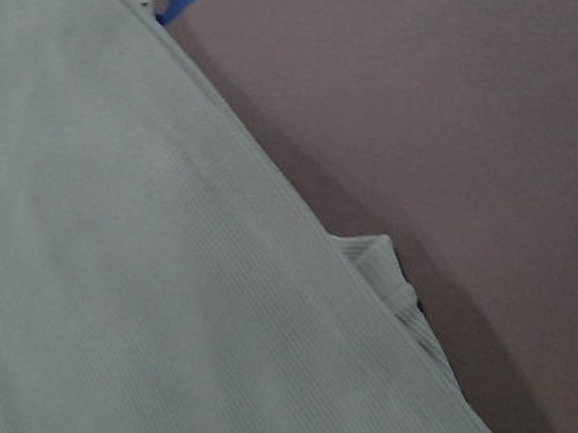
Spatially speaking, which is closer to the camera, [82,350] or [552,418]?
[552,418]

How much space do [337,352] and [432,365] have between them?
35 millimetres

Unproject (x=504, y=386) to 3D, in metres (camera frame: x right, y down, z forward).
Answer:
(0.072, 0.056, 0.212)

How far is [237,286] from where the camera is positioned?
0.254m

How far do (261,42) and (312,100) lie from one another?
36 millimetres

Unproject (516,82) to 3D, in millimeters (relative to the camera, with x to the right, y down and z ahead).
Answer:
(79, -47, 220)

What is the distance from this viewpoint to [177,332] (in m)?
0.265

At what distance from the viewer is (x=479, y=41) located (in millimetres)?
227

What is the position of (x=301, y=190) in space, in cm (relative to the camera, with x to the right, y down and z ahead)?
(0.5, -1.0, 25.3)

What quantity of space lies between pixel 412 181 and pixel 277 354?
82 mm

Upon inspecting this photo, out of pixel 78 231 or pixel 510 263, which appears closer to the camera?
pixel 510 263

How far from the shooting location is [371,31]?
0.806 feet

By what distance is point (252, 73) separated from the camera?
10.51 inches

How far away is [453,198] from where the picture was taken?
0.226 metres

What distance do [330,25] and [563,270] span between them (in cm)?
12.8

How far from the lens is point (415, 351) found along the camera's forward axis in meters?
0.215

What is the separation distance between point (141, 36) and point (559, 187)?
188 mm

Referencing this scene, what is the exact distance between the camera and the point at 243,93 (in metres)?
0.268

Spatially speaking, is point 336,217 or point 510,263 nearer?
point 510,263

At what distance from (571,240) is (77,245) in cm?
20.5

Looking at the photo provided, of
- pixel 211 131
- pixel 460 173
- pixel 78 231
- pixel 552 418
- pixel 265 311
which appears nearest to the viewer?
pixel 552 418

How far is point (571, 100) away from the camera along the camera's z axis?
21.1 centimetres

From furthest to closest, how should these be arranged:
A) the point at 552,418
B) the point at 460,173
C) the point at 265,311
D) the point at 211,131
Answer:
the point at 211,131
the point at 265,311
the point at 460,173
the point at 552,418
